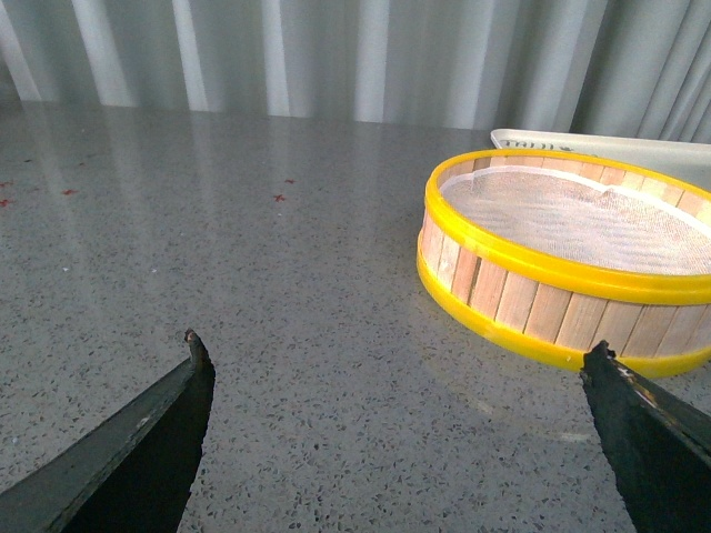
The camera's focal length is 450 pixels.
Measured in 3D, the distance from the spot at pixel (139, 360) to the spot at pixel (238, 408) is 7.0 centimetres.
Straight-line distance, the spot at pixel (120, 24) to the spot at pixel (219, 229): 52.8 centimetres.
The distance between the camera and the spot at pixel (120, 24) comes out to 69.3 centimetres.
Looking at the spot at pixel (229, 87) and the spot at pixel (238, 408), the camera sits closer to the spot at pixel (238, 408).
The spot at pixel (604, 230) lies at roughly 35.5 centimetres from the camera.
